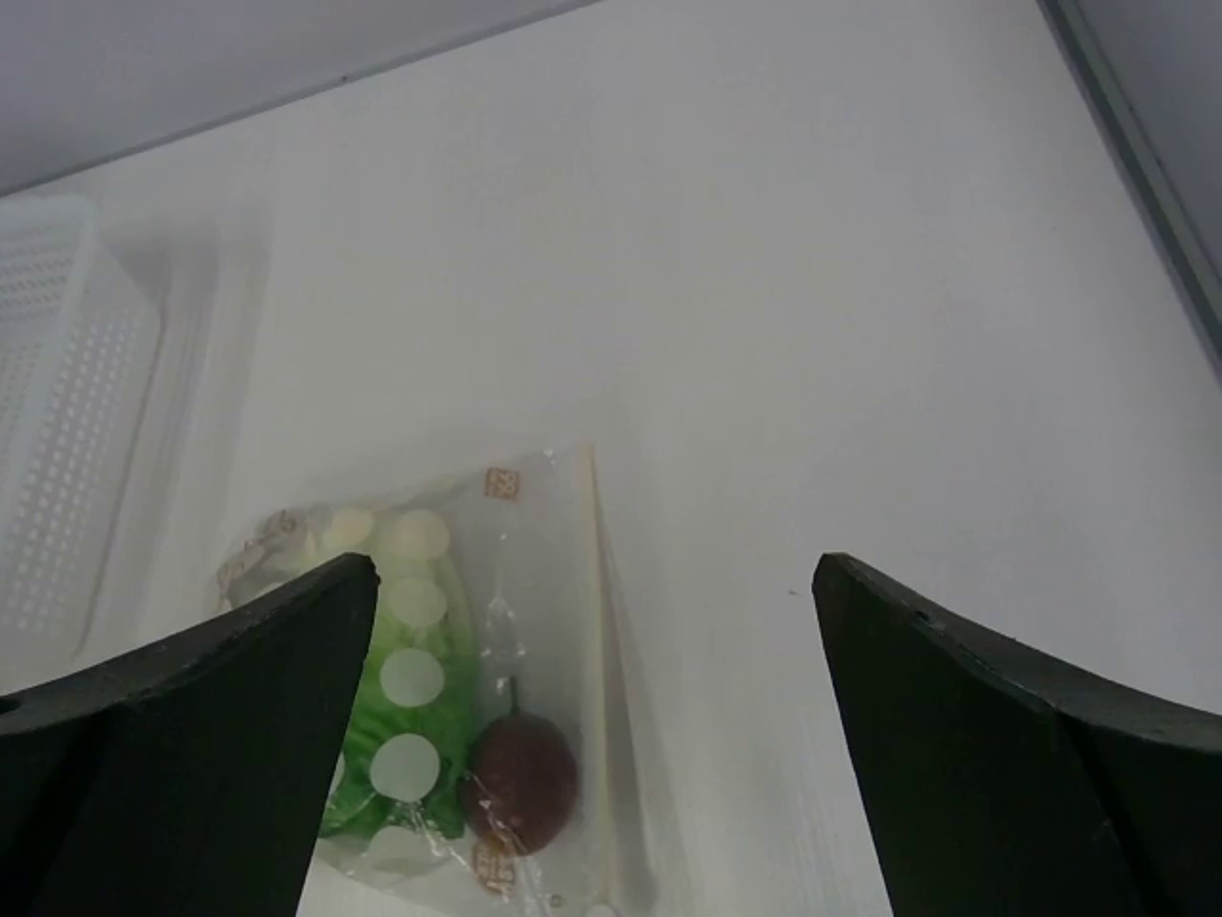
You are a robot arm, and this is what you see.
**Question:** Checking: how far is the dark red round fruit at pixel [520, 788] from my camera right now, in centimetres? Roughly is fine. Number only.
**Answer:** 35

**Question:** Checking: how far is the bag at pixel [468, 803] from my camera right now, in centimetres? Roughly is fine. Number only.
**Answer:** 34

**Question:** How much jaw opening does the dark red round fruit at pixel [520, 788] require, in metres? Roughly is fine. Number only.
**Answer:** 0.05

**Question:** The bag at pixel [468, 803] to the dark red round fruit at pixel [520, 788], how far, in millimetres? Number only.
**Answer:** 24

